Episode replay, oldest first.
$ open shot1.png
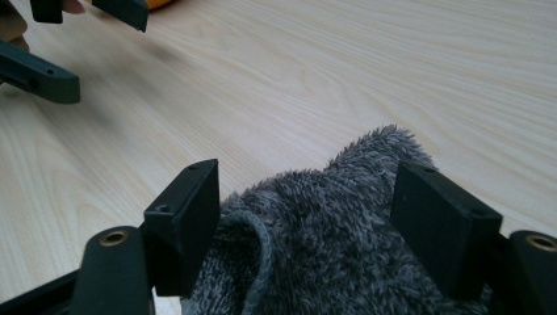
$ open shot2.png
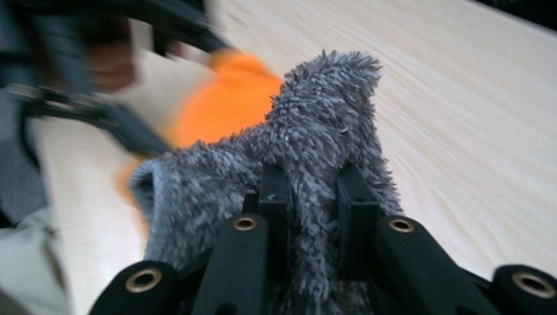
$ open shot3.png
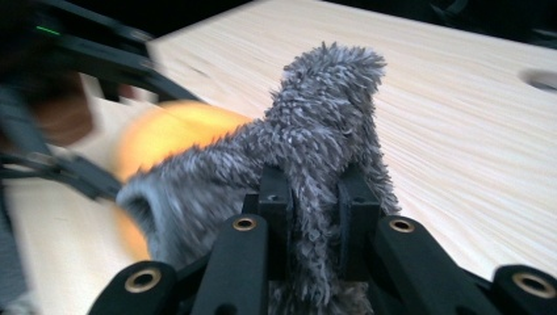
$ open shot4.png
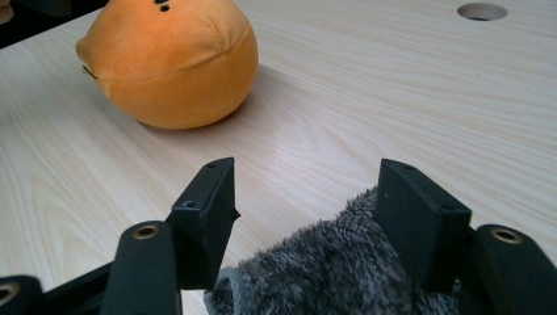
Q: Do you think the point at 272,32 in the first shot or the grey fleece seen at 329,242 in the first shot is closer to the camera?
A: The grey fleece seen at 329,242 in the first shot.
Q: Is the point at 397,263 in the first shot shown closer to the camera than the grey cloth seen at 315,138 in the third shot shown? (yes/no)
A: No.
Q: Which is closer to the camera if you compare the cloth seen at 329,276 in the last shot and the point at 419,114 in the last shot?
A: The cloth seen at 329,276 in the last shot.
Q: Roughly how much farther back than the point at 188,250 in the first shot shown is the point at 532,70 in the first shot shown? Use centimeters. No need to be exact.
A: 13 cm.
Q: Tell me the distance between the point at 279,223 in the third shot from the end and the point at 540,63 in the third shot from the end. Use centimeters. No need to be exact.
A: 43 cm.
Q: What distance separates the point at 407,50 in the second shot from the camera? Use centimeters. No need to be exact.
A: 36 cm.
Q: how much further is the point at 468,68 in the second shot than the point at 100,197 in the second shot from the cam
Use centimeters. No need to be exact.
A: 11 cm.
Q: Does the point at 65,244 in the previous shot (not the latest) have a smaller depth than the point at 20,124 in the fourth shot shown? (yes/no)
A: Yes.
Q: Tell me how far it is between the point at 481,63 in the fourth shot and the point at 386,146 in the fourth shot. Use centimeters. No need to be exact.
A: 14 cm.
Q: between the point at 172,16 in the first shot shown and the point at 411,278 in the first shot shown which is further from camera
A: The point at 172,16 in the first shot shown.
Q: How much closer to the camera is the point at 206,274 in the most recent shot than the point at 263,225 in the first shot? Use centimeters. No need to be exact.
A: 4 cm.
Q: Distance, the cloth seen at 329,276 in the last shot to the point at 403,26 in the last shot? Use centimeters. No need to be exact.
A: 31 cm.
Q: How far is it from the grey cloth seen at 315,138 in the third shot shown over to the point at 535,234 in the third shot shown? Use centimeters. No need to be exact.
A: 22 cm.
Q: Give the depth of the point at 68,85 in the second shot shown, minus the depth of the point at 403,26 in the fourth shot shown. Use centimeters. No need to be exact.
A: -20 cm.
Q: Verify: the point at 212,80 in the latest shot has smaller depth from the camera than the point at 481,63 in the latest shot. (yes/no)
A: Yes.
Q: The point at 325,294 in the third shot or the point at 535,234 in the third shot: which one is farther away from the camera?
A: The point at 535,234 in the third shot.
